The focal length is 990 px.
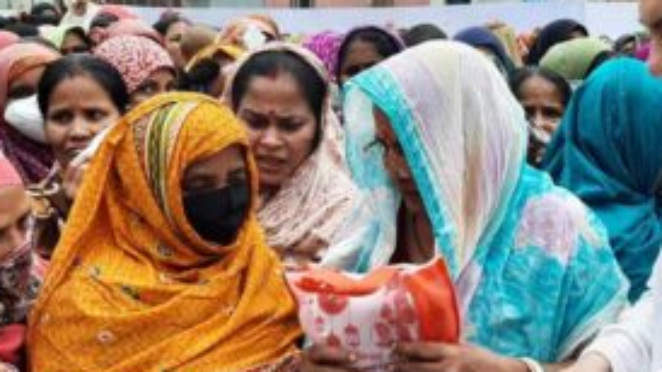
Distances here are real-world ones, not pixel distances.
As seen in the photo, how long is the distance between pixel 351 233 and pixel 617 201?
0.89 metres

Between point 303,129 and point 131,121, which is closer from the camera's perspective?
point 131,121

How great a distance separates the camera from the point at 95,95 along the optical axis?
12.4ft

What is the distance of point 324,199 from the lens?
3.24 metres

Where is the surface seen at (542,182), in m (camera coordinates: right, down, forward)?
(0.51, -0.01, 2.34)

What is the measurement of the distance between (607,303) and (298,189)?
1.28 meters

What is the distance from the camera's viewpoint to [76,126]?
12.2ft

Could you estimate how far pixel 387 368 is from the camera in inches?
77.0

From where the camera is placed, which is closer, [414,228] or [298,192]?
[414,228]

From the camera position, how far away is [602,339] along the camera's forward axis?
6.58ft

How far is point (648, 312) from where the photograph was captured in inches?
77.8

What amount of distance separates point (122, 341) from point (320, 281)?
41 cm

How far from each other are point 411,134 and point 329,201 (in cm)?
104

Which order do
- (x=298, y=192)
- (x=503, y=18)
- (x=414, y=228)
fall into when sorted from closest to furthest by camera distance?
(x=414, y=228) < (x=298, y=192) < (x=503, y=18)

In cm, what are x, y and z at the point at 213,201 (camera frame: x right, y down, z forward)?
(-25, 3, 217)

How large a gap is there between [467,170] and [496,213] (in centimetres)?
12

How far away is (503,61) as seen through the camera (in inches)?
241

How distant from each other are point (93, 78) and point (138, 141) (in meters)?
1.68

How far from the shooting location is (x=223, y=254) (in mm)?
2193

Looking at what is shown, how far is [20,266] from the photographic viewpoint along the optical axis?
2061mm

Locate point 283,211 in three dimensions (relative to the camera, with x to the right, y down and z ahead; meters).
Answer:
(-0.15, 0.08, 3.23)

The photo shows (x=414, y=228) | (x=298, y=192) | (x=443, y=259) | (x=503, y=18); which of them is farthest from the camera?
(x=503, y=18)

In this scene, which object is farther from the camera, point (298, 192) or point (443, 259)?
point (298, 192)
